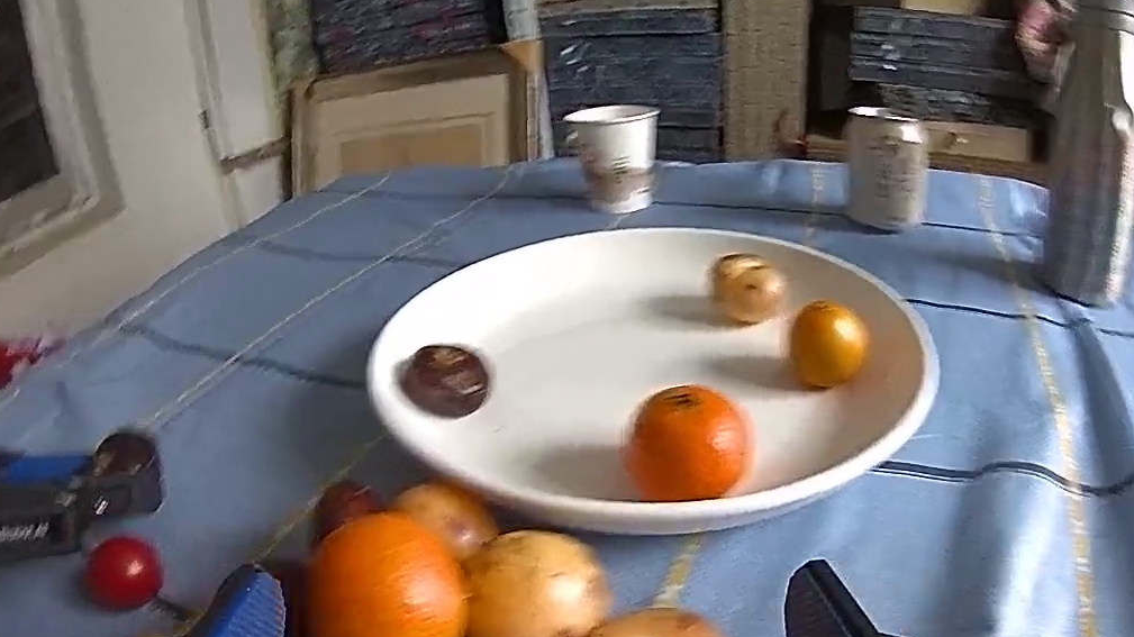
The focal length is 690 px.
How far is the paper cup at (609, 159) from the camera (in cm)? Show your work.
Real span: about 6.3 cm
Endpoints: (580, 159), (654, 159)
Span in the image = 654 - 580 = 74 px
Depth = focal length * real span / span in the image = 690 * 6.3 / 74 = 58.7 cm
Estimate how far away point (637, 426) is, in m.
0.239
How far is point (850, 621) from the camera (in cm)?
9.0
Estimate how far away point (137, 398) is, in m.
0.388
